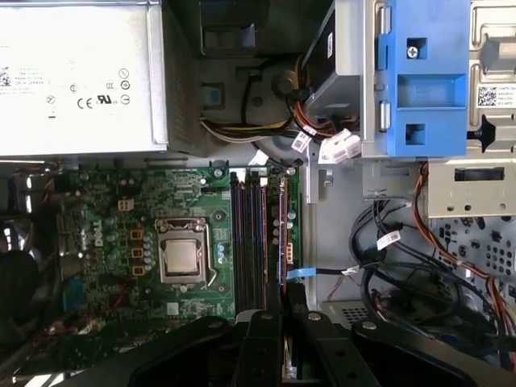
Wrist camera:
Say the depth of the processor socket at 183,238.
Around 0.316 meters.
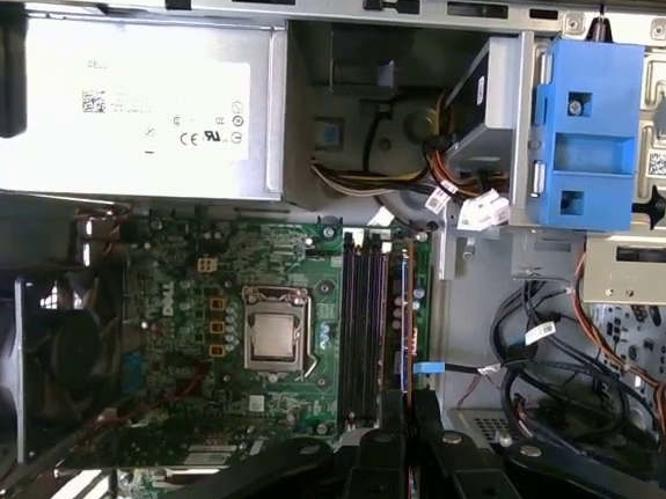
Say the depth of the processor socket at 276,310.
Around 0.353 meters.
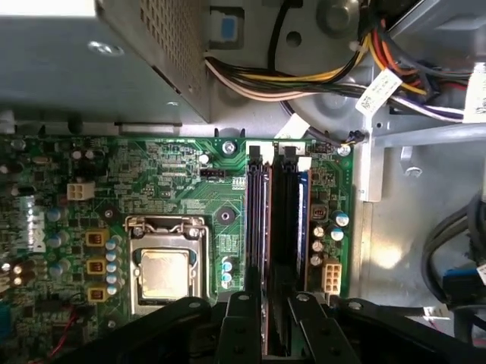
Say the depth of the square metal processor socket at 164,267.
Around 0.190 meters.
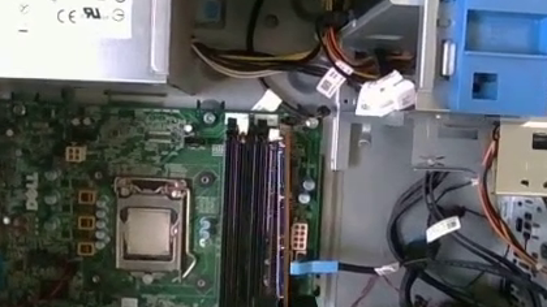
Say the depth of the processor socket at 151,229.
Around 0.361 meters.
